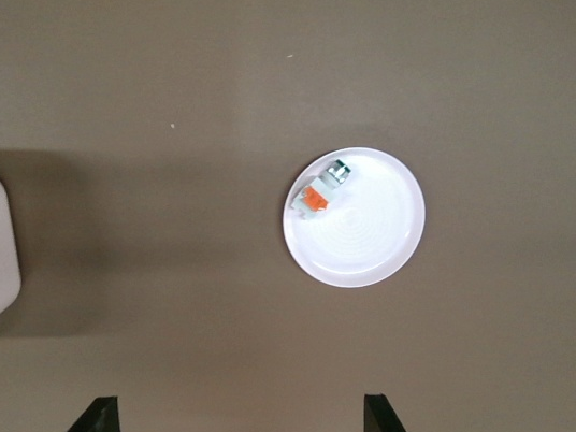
### For my lab report, what is the width of the white plate located at (358, 242)?
A) 0.696 meters B) 0.357 meters C) 1.358 meters D) 0.183 meters
D) 0.183 meters

